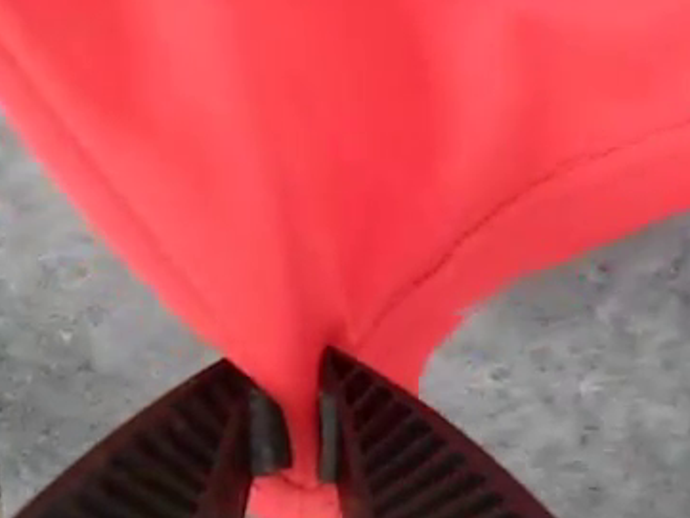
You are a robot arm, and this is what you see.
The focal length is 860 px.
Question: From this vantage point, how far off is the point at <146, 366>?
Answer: Somewhere near 0.209 meters.

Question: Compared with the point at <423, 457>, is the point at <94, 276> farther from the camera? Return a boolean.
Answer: True

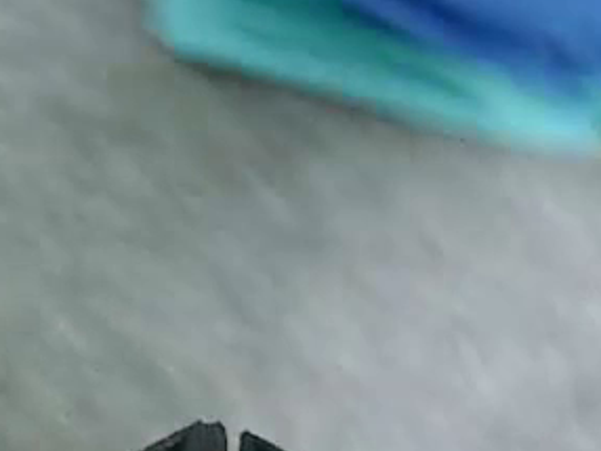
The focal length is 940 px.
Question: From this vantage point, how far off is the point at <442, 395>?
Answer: Somewhere near 0.301 meters.

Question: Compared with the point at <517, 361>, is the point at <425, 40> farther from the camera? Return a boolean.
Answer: False

